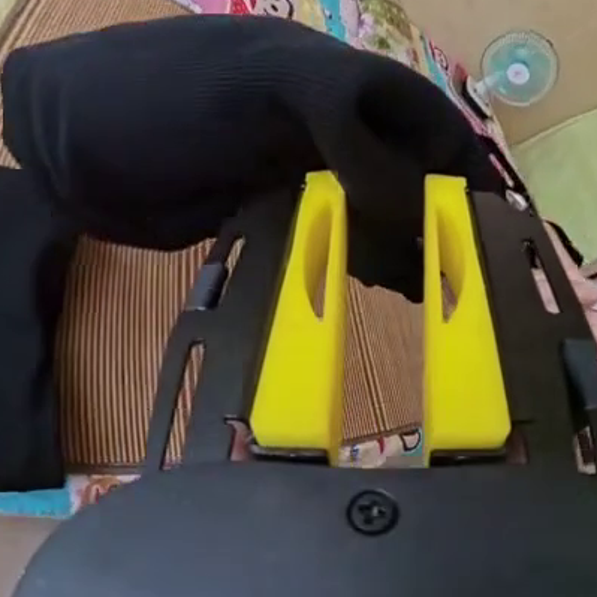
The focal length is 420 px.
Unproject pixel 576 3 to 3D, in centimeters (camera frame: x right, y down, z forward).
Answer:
(129.3, -135.0, 134.6)

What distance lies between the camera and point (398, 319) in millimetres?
916

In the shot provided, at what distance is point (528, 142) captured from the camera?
2402 mm

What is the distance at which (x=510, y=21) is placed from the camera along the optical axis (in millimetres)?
1505

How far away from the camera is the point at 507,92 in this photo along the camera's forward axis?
1.592 meters

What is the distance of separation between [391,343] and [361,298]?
117 mm

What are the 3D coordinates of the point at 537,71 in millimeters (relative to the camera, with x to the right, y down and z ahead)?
(1041, -970, 1452)

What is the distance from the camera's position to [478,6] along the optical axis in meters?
1.451

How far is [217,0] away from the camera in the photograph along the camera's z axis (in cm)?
81.3

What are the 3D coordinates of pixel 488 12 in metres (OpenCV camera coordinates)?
(0.839, -1.282, 1.473)

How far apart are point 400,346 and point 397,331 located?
3.3 cm

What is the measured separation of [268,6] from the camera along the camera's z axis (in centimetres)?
93.3

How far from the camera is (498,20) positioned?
151.0 centimetres

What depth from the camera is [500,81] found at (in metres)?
1.581

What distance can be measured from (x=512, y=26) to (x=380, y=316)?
168.2 centimetres

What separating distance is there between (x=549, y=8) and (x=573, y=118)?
1005 mm
